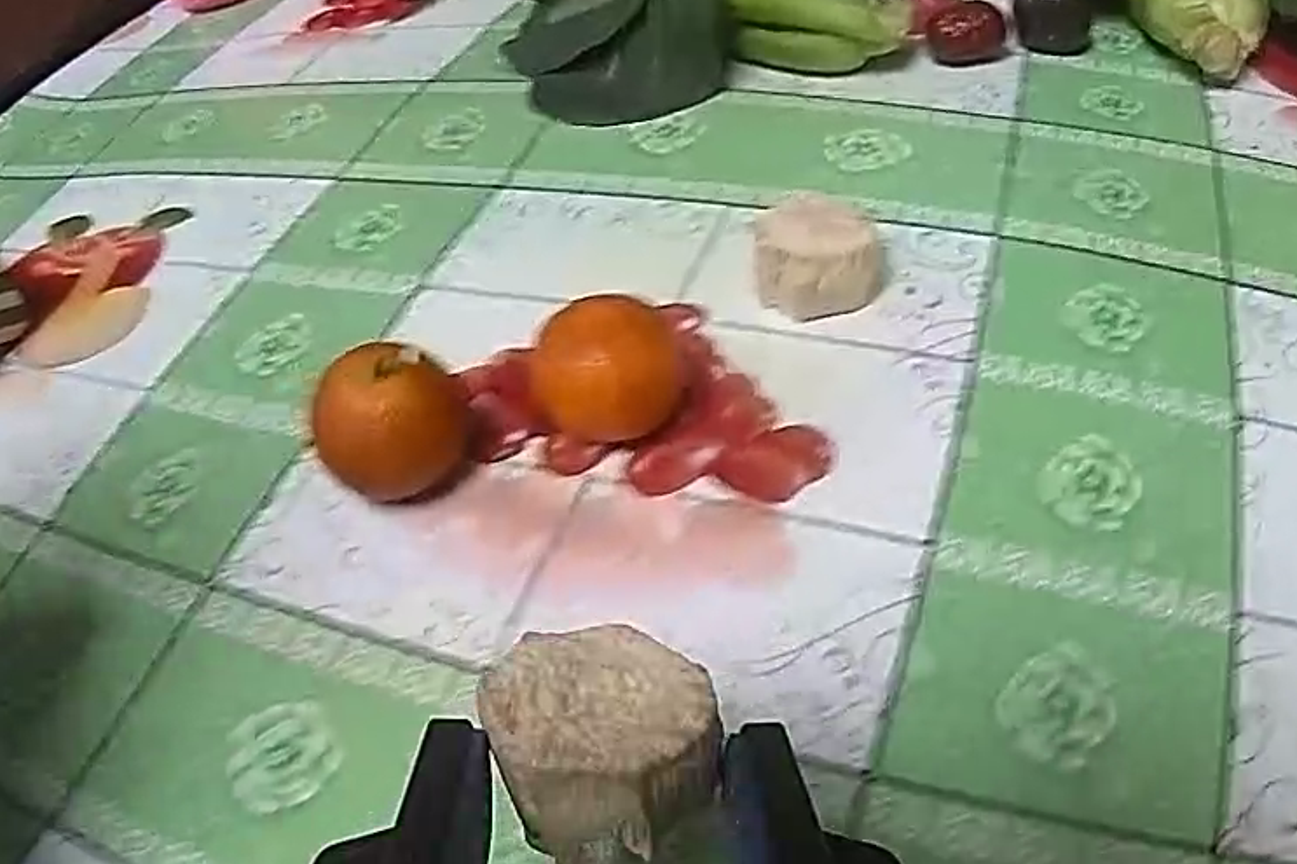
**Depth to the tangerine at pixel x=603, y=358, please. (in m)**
0.205 metres

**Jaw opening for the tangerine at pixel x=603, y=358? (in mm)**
31 millimetres

